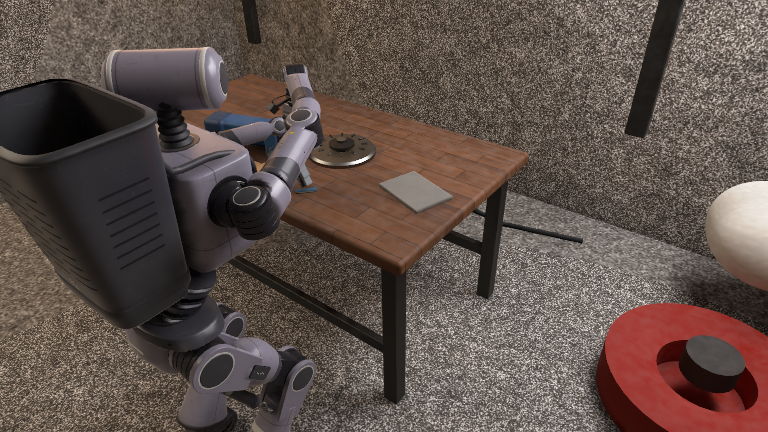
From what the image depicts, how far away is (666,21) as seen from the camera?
1.88 metres

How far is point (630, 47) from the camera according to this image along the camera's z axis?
240.8cm

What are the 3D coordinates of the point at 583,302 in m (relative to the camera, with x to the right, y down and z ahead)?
(0.900, 0.390, 2.372)

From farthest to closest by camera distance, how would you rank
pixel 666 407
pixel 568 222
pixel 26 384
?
pixel 568 222 > pixel 26 384 > pixel 666 407

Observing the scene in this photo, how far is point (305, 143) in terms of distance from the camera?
1.23 m

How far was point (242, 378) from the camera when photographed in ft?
4.38

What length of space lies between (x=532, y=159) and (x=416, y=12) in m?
1.07

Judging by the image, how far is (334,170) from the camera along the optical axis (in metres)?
1.94

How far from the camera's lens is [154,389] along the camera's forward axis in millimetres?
2013

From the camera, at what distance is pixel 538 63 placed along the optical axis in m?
2.71

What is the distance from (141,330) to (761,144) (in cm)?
249.2

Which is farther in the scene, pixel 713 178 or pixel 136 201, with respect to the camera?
pixel 713 178

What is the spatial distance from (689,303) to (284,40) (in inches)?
118.93

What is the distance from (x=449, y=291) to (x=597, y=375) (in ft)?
2.37

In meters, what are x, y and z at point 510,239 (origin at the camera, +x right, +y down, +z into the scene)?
(0.667, 0.124, 2.774)

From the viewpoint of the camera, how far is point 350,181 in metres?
1.87

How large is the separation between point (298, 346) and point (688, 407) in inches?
56.44

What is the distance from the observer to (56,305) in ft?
7.90

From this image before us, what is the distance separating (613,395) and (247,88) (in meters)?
2.13

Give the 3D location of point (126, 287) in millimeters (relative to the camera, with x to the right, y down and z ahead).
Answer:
(-506, 141, 1034)

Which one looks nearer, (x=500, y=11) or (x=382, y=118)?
(x=382, y=118)

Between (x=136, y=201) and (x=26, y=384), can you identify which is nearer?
(x=136, y=201)

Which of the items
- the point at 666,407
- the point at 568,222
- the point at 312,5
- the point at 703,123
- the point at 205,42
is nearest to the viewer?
the point at 666,407
